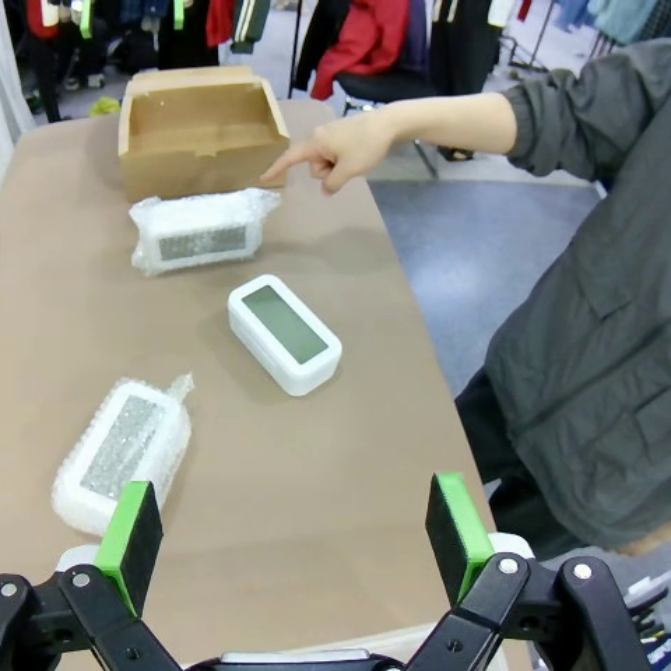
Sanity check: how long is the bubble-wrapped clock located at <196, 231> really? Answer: 6.0 inches
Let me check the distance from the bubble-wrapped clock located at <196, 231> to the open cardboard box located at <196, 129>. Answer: 13.2 inches
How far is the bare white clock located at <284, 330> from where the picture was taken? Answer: 21.6 inches
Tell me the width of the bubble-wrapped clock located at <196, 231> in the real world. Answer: 3.5 inches
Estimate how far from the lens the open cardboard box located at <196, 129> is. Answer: 32.5 inches
